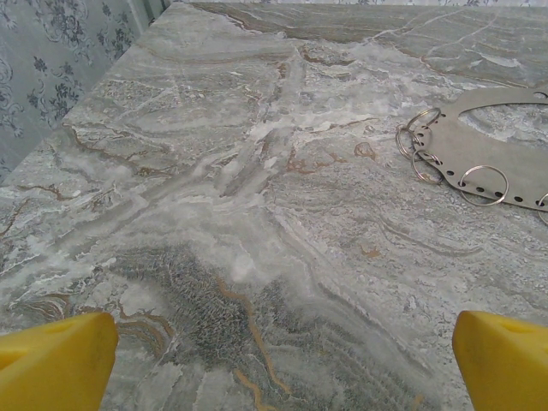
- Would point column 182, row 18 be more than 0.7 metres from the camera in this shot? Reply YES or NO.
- NO
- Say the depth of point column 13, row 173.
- approx. 0.230 metres
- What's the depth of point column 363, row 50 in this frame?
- approx. 0.294 metres
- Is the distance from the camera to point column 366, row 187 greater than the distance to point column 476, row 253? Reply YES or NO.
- YES
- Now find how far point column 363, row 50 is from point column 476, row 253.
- approx. 0.206 metres
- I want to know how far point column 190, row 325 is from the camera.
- approx. 0.156 metres
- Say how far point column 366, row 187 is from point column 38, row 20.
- approx. 0.323 metres
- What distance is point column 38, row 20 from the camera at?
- approx. 0.297 metres
